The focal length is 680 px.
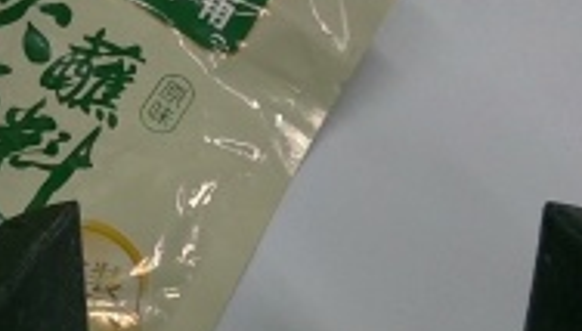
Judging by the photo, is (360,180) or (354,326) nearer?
(354,326)

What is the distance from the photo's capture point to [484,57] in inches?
7.98

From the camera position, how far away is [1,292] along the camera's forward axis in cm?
6.9

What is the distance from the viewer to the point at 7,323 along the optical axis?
6.9 centimetres

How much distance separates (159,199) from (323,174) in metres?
0.043

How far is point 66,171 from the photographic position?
0.453 ft

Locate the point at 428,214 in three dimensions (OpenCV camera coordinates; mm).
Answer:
(34, 13, 169)

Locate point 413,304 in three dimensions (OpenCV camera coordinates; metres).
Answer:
(0.028, 0.032, 0.155)

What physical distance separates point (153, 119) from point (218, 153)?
0.017 metres

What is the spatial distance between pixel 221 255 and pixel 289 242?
0.055ft

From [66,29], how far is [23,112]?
0.025 m

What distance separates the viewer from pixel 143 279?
0.448ft

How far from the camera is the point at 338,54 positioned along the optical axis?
0.167m

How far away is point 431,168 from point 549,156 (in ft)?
0.117

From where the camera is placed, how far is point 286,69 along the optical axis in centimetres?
16.7

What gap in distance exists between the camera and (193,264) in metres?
0.145

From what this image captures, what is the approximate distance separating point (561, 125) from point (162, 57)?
4.45 inches

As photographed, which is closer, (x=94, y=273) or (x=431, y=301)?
(x=94, y=273)

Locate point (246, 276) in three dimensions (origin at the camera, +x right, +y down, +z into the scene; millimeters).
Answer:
(-10, 25, 150)

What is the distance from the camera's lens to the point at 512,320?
0.159 m
